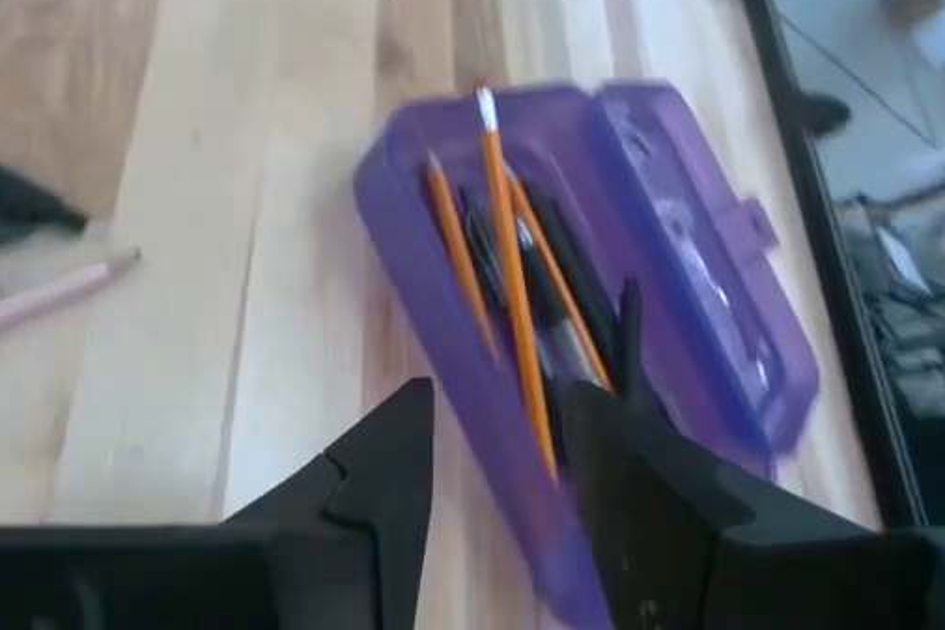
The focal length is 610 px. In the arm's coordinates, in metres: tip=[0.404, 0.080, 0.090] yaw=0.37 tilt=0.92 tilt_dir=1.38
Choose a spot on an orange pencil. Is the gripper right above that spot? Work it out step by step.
Orange pencil: pixel (493, 156)
Spot straight below the gripper: (282, 461)
Error right in the image ≈ 0.056 m
Error up in the image ≈ 0.113 m
Image right, in the arm's axes = (cos(yaw), sin(yaw)) = (cos(0.37), sin(0.37)) = (0.932, 0.362)
Image up, in the arm's axes = (-sin(yaw), cos(yaw)) = (-0.362, 0.932)
Move = error right * image right + error up * image up = 0.056 * (0.932, 0.362) + 0.113 * (-0.362, 0.932) = (0.011, 0.126) m
New position = tip + move = (0.404, 0.080) + (0.011, 0.126) = (0.415, 0.206) m
Distance to move = sqrt(0.011^2 + 0.126^2) = 0.126 m
Lined up (within 0.02 m)? 0.126 >= 0.02, so no
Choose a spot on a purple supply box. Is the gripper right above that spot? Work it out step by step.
Purple supply box: pixel (606, 146)
Spot straight below the gripper: (282, 461)
Error right in the image ≈ 0.137 m
Error up in the image ≈ 0.158 m
Image right, in the arm's axes = (cos(yaw), sin(yaw)) = (cos(0.37), sin(0.37)) = (0.932, 0.362)
Image up, in the arm's axes = (-sin(yaw), cos(yaw)) = (-0.362, 0.932)
Move = error right * image right + error up * image up = 0.137 * (0.932, 0.362) + 0.158 * (-0.362, 0.932) = (0.070, 0.197) m
New position = tip + move = (0.404, 0.080) + (0.070, 0.197) = (0.474, 0.277) m
Distance to move = sqrt(0.070^2 + 0.197^2) = 0.209 m
Lined up (within 0.02 m)? 0.209 >= 0.02, so no
